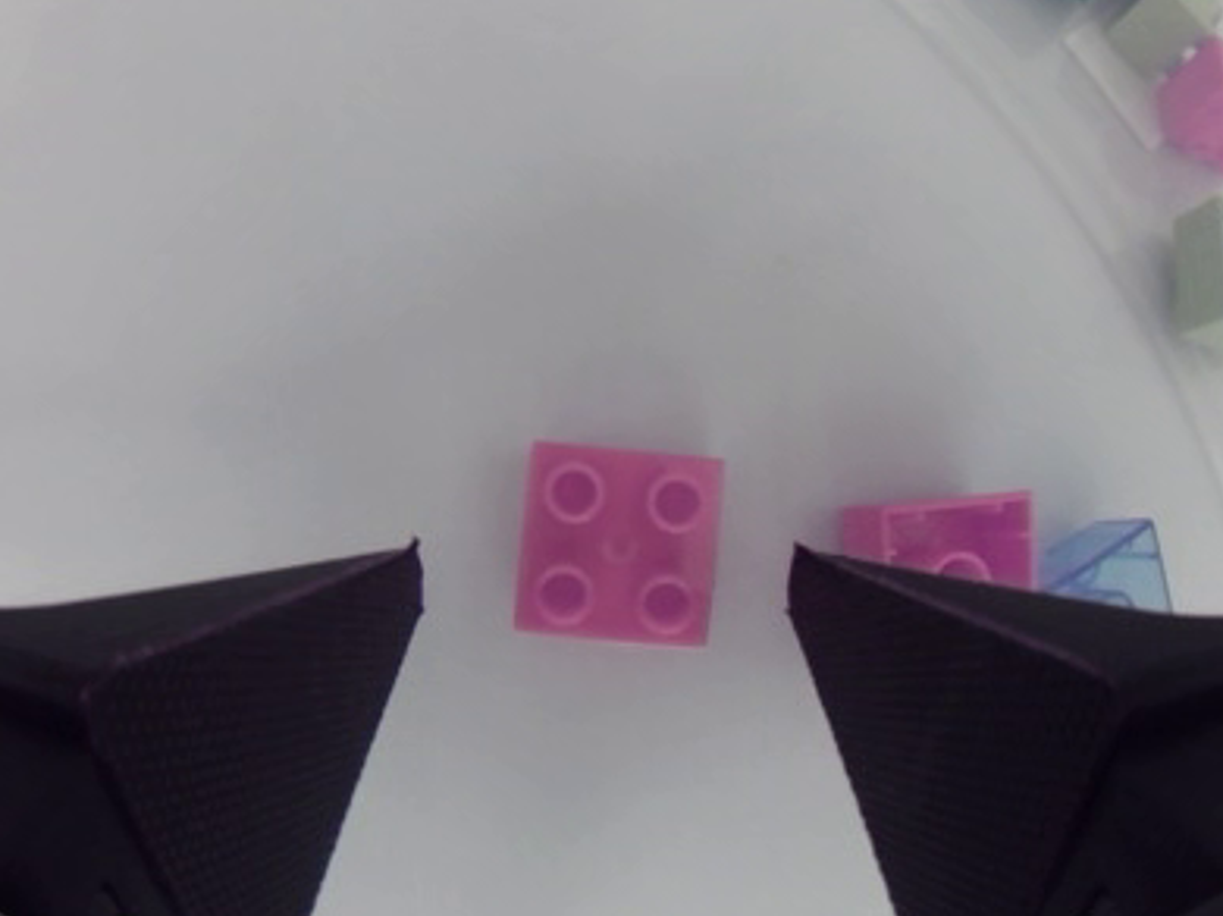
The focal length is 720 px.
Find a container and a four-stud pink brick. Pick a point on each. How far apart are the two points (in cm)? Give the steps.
Container: pixel (961, 48), depth ≈ 15.0 cm
Four-stud pink brick: pixel (622, 544), depth ≈ 11.0 cm
Offset across the image ≈ 13.9 cm
Depth offset = 15.0 − 11.0 = 4.0 cm
Total distance = √(offset across the image² + depth offset²) = √(13.9² + 4.0²) = 14.5 cm
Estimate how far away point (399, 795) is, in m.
0.119
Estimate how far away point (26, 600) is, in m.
0.121
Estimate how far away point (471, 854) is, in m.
0.117
